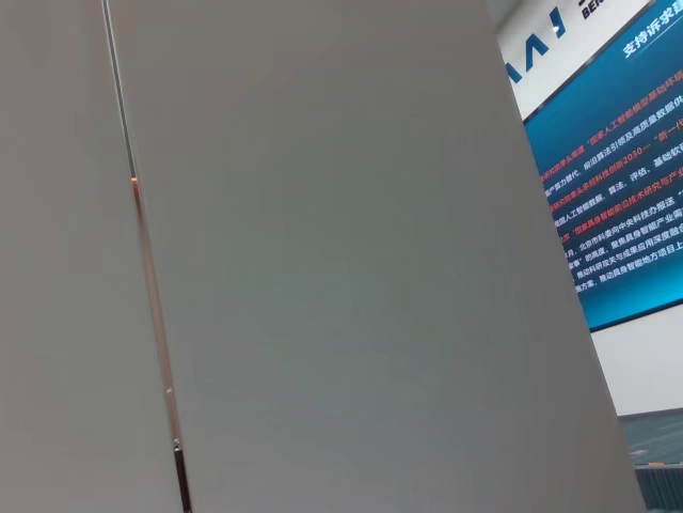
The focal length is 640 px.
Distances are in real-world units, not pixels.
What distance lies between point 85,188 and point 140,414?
0.16 metres

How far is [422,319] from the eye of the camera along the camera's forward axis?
21.09 inches

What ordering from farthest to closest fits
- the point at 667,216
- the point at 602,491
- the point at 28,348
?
the point at 667,216
the point at 602,491
the point at 28,348

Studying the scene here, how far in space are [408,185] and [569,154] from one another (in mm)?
6623

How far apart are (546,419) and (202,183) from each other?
356 millimetres

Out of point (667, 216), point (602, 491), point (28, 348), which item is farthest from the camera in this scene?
point (667, 216)

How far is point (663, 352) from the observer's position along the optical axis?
5.52 m

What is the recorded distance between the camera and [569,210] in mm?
6857

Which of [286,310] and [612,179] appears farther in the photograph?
[612,179]

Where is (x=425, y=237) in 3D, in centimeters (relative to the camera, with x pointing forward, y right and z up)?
(55.8, 6.6, 1.7)

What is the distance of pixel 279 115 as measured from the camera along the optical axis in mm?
522

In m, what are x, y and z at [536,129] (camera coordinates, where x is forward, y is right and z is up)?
(6.841, 1.973, 1.349)

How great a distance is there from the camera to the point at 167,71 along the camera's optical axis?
0.49 meters

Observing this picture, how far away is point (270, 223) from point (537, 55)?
22.736 feet

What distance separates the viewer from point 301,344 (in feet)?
1.58

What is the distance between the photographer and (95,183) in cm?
44.6

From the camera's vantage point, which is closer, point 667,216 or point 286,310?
point 286,310

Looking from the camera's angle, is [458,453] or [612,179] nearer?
[458,453]

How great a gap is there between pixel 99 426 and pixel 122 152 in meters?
0.19

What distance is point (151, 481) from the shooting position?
0.42 m

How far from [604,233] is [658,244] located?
0.66 m

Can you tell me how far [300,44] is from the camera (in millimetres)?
546

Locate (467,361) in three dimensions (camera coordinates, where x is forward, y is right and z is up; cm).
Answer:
(54.6, 10.1, -8.8)
